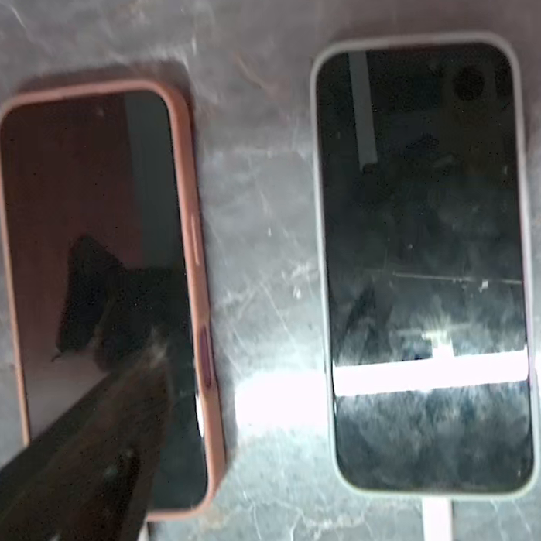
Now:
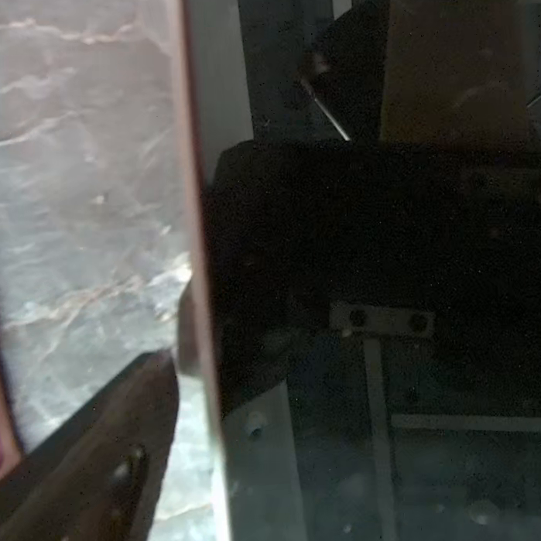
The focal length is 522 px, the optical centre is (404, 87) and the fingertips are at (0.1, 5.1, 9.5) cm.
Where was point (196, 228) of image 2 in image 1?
[318, 238]
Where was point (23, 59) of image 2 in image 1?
[238, 165]
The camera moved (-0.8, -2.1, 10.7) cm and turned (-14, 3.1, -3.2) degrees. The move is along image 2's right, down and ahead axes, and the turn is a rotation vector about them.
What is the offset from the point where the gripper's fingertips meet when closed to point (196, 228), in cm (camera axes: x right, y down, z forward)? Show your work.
In image 1: (318, 238)
Lens distortion: small, but non-square pixels can throw off triangulation
Depth: about 8.9 cm
Right of the camera: about -3.6 cm
Down from the camera: about 2.2 cm
From the fingertips = (right, down, depth) - fingertips = (-3.6, 2.2, 8.9) - (0.1, 5.1, 9.5) = (-3.7, -2.9, -0.6) cm
Between the fingers? no
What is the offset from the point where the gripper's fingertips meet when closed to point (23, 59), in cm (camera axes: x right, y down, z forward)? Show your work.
In image 1: (238, 165)
Lens distortion: small
Without the rotation = (238, 165) rotated by (14, -3.1, 3.2) degrees = (206, 27)
Parallax in x = 206 - 23 = 183 px
Pixels from centre = 206 - 404 = -198 px
Depth = (focal length * move right - pixels from centre * move ahead) / parallax = (522 * (-0.8) - (-198) * 10.7) / 183 = (-417.6 - (-2118.6)) / 183 = 1701 / 183 = 9.3 cm
Right of the camera = (x - centre x) * depth / focal length = (23 - 404) * 9.3 / 522 = -6.8 cm
Down from the camera = (y - centre y) * depth / focal length = (59 - 87) * 9.3 / 522 = -0.5 cm
From the fingertips = (right, down, depth) - fingertips = (-6.8, -0.5, 9.3) - (0.1, 5.1, 9.5) = (-6.9, -5.6, -0.2) cm
Between the fingers? no
